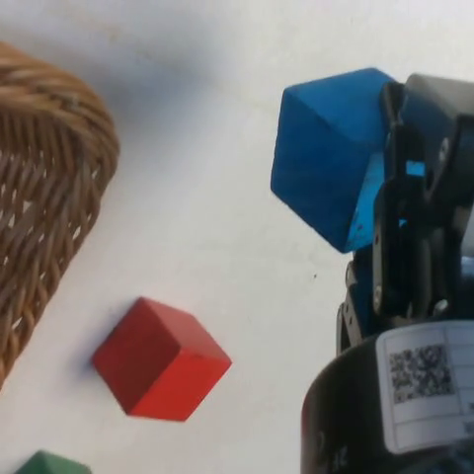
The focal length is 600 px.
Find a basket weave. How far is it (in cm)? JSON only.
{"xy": [57, 135], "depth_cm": 21.3}
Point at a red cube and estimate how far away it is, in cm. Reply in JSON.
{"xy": [159, 360], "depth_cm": 33.3}
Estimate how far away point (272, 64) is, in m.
0.32
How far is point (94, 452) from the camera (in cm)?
41.2
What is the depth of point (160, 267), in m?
0.35
